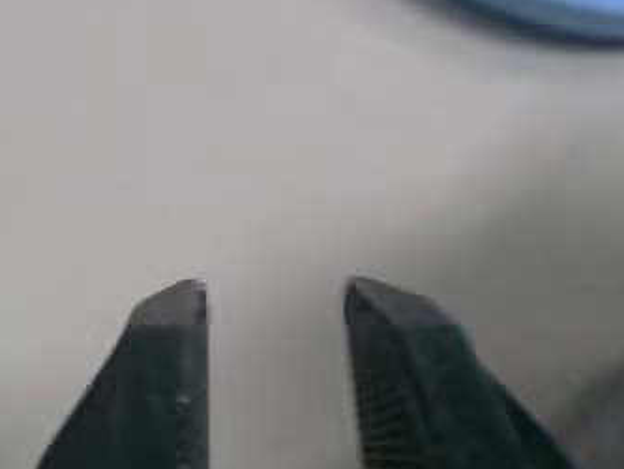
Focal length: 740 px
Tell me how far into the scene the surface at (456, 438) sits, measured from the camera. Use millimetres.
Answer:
Roughly 67 mm.
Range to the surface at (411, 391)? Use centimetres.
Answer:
Somewhere near 7 cm.
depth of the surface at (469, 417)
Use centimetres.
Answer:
7 cm.
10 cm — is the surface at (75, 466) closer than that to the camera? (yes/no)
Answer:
Yes
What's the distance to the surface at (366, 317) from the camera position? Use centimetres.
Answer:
Depth: 9 cm.
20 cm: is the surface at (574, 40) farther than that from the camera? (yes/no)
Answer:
Yes
